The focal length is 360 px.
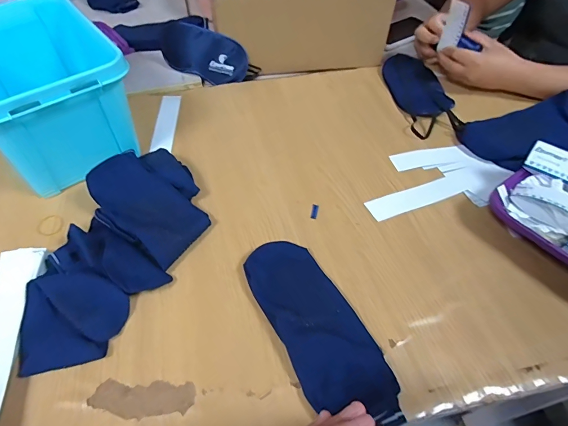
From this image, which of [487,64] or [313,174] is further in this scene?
[487,64]

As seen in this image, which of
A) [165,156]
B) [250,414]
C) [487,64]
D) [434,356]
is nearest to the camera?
[250,414]

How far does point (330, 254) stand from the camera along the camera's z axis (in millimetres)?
454

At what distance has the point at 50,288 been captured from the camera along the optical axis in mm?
361

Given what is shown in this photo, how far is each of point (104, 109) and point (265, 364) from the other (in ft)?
1.237

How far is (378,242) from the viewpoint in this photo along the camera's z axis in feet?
1.544

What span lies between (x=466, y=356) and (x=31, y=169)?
0.551 m

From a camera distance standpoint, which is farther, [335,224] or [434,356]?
[335,224]

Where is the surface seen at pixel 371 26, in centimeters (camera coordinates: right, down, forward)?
(15.7, -34.2, 68.8)

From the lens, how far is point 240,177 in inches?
20.79

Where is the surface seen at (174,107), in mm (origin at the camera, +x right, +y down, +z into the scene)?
(-196, -187, 626)

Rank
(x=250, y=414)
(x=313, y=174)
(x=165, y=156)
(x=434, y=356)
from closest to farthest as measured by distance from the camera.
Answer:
(x=250, y=414) → (x=434, y=356) → (x=165, y=156) → (x=313, y=174)

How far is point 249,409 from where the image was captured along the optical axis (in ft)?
1.091

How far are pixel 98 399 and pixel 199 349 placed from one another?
105 millimetres

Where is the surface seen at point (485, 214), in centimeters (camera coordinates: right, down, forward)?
(26.2, 0.2, 50.6)

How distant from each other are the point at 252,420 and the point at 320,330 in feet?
0.345

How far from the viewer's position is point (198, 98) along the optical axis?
2.139 feet

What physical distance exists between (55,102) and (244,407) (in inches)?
15.31

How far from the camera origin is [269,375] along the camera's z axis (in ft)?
1.159

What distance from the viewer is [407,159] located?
56.6 centimetres

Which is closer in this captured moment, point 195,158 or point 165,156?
point 165,156

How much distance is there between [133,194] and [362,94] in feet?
1.502

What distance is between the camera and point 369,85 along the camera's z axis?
2.306 ft
